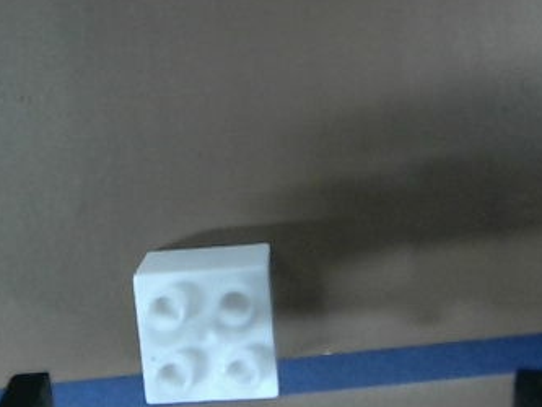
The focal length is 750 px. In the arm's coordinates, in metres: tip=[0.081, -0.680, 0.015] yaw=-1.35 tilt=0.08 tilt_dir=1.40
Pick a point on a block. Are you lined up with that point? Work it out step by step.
Block: at (201, 300)
Where the gripper would land: (287, 327)
Gap right in the image ≈ -0.019 m
Gap up in the image ≈ 0.015 m
Image right, in the arm's axes = (cos(yaw), sin(yaw)) = (cos(-1.35), sin(-1.35)) = (0.219, -0.976)
Image up, in the arm's axes = (-sin(yaw), cos(yaw)) = (0.976, 0.219)
Move = gap right * image right + gap up * image up = -0.019 * (0.219, -0.976) + 0.015 * (0.976, 0.219) = (0.010, 0.022) m
New position = tip + move = (0.081, -0.680) + (0.010, 0.022) = (0.091, -0.658) m
Length of the move = sqrt(0.010^2 + 0.022^2) = 0.024 m
Lined up (within 0.02 m)? 0.024 >= 0.02, so no
